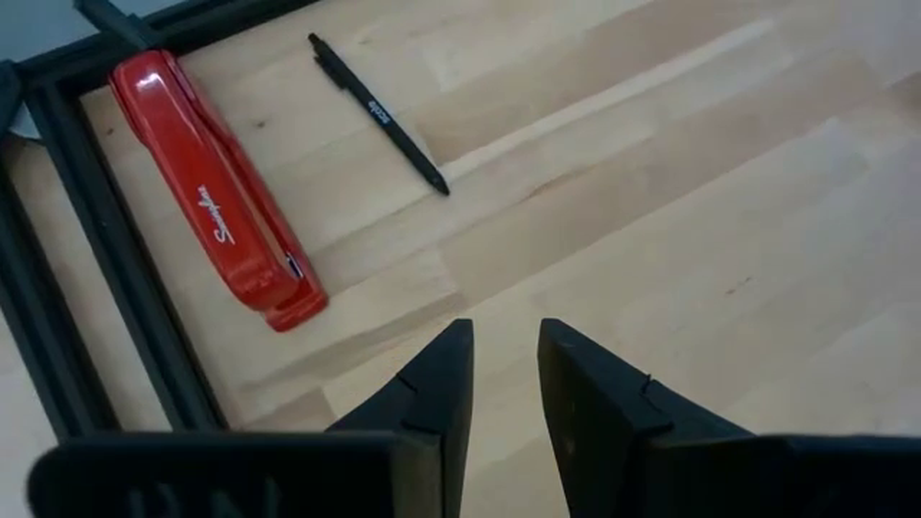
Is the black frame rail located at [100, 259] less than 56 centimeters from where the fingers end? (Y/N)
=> Y.
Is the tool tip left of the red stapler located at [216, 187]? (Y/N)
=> N.
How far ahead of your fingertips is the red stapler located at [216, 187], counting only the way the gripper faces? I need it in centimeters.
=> 15.1 centimeters.
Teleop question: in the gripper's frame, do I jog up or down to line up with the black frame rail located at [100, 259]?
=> Down.
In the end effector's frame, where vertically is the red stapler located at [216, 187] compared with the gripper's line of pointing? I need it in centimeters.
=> Up by 0.8 centimeters.
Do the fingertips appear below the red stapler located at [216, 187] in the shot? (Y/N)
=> Y.
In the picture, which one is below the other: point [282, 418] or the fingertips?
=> Point [282, 418].
